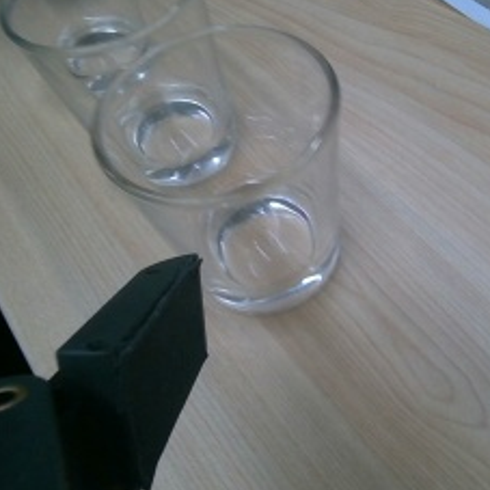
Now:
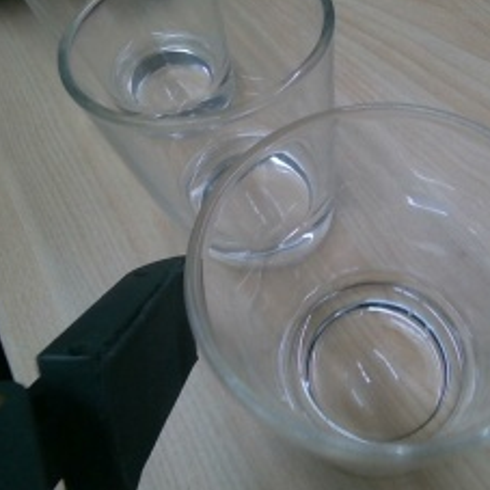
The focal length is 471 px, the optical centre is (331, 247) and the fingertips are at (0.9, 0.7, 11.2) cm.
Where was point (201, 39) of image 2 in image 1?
[122, 19]
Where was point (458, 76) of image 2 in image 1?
[338, 35]
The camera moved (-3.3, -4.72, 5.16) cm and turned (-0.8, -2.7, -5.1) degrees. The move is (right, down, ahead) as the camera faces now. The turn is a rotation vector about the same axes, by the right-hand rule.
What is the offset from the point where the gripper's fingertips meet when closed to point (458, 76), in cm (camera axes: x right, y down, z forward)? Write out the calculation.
In image 1: (338, 35)
Lens distortion: small
Without the rotation = (338, 35) rotated by (0.8, 2.7, 5.1) degrees = (380, 29)
Disparity in x = 380 - 458 = -78 px
Pixels from centre = 380 - 331 = 49 px
Depth = (focal length * move right - pixels from centre * move ahead) / disparity = (471 * (-3.3) - 49 * 5.16) / (-78) = (-1554.3 - 252.84) / (-78) = -1807.14 / (-78) = 23.2 cm
Right of the camera = (x - centre x) * depth / focal length = (458 - 331) * 23.2 / 471 = 6.3 cm
Down from the camera = (y - centre y) * depth / focal length = (76 - 247) * 23.2 / 471 = -8.4 cm
From the fingertips = (right, down, depth) - fingertips = (6.3, -8.4, 23.2) - (0.9, 0.7, 11.2) = (5.4, -9.1, 12.0) cm
Between the fingers? no
